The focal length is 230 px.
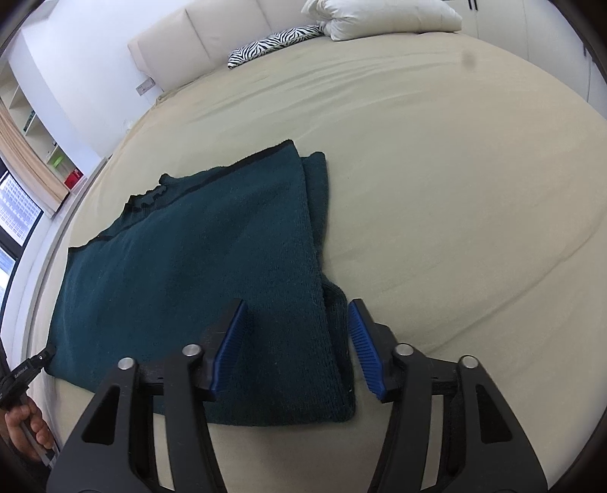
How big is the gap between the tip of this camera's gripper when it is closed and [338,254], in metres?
0.06

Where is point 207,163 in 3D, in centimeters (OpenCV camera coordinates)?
(-13.8, -12.7, 31.8)

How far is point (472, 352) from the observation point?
10.7cm

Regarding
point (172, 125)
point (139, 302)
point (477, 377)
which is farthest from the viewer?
point (172, 125)

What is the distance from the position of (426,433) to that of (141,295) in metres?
0.24

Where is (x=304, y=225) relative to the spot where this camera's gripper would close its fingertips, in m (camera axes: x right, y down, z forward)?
(0.002, -0.053, 0.038)

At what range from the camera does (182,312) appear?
6.52 inches

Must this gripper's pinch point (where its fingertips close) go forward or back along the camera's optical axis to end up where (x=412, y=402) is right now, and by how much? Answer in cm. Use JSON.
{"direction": "back", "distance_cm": 7.8}

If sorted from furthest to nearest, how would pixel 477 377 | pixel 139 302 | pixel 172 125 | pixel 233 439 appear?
pixel 172 125
pixel 139 302
pixel 233 439
pixel 477 377

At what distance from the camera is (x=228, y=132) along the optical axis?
14.12 inches

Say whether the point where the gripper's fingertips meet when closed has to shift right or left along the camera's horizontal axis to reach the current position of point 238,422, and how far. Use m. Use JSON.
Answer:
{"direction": "left", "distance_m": 0.040}

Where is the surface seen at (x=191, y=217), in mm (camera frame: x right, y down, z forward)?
(-105, -30, 212)

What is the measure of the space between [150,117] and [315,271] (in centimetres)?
131.7

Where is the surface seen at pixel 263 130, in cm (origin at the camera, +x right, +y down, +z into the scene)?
(-5.5, -17.7, 32.0)

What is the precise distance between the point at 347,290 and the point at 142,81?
7.371ft

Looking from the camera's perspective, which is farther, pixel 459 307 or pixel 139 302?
pixel 139 302

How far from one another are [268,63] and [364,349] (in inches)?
38.31

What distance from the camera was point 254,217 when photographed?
18.8 centimetres

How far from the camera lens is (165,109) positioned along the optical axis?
84.9 centimetres

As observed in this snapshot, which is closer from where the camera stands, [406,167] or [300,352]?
[300,352]

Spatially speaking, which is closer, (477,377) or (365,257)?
(477,377)

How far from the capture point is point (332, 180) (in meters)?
0.22

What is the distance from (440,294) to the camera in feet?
0.44

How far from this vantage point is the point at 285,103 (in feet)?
1.18

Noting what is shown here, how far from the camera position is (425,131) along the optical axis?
22.2cm

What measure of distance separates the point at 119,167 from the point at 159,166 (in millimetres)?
364

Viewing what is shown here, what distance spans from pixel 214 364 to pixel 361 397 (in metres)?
0.09
